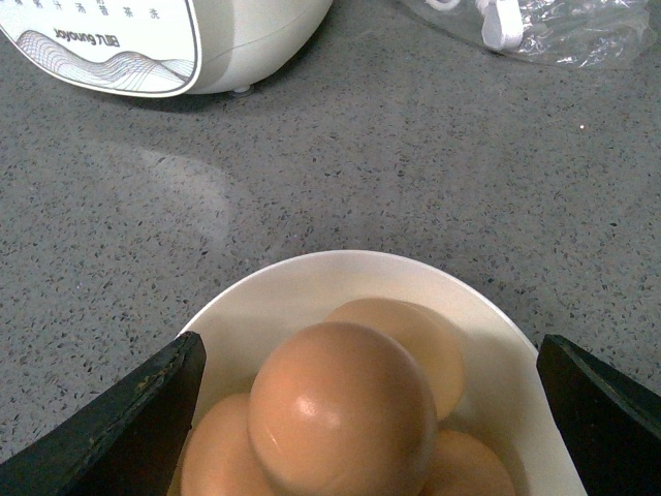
Ignoring sideways offset, the white bowl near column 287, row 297 is ahead of the fingertips along the gripper's pointing direction by 4.0cm.
The lateral correction needed for the white bowl is to the left.
